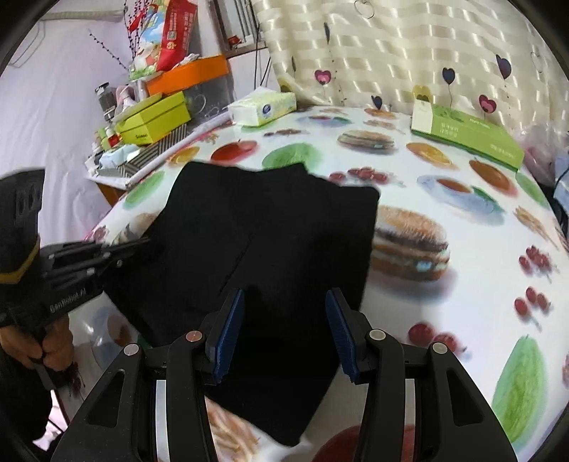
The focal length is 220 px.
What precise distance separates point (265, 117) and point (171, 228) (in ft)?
1.099

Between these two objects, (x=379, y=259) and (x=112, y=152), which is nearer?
(x=379, y=259)

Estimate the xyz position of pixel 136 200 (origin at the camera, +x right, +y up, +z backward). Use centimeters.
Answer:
(-24.6, 6.4, -30.6)

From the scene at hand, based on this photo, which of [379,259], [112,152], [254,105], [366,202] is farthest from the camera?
[112,152]

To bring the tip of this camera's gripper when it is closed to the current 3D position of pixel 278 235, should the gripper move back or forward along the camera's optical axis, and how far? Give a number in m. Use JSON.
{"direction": "forward", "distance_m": 0.044}

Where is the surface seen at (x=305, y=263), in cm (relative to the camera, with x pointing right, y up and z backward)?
(1.6, -1.7, -15.2)

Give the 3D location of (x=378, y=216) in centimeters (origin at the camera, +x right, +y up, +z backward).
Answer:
(9.0, 2.1, -19.0)

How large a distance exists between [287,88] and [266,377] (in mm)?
568

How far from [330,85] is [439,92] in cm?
28.8

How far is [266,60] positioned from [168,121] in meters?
0.343

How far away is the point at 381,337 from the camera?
7.0 cm

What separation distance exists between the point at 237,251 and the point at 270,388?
106 mm

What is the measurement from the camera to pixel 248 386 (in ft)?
0.341

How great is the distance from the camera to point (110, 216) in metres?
0.297

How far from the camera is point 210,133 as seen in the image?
0.458 meters

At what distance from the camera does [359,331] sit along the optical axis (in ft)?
0.251

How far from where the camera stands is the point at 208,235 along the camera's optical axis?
194mm

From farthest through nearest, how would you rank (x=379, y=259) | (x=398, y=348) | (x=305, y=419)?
(x=379, y=259), (x=305, y=419), (x=398, y=348)

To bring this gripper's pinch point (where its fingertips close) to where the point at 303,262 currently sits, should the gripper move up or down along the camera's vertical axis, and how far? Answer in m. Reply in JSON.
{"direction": "up", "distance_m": 0.020}

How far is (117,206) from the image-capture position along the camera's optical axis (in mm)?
315

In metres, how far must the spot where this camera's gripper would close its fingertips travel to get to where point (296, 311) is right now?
0.011

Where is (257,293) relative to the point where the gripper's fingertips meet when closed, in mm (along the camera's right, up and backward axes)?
(-18, 0, -13)

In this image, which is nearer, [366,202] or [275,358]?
[275,358]

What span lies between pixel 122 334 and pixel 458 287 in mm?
287

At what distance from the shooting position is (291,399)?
0.319ft

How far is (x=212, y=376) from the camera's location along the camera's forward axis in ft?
0.197
